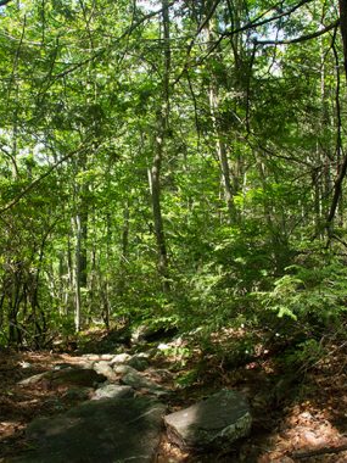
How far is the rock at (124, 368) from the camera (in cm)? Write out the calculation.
Edge pixels: (114, 371), (138, 371)
Real size ~ 36.4 cm
Size in pixels = 138 - 114 = 24 px
Focal length ~ 430 px
Distance = focal length * real size / size in pixels = 430 * 36.4 / 24 = 652.2 cm
